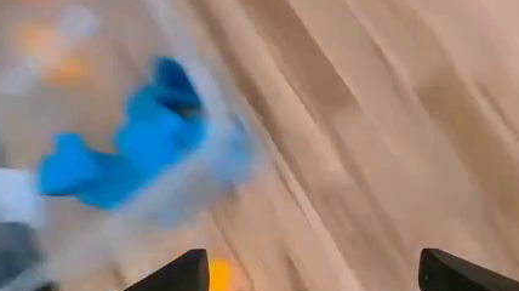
| the blue block @ (x=70, y=170) distance to camera | 38 cm |
| the blue block @ (x=70, y=170) est. width | 6 cm |
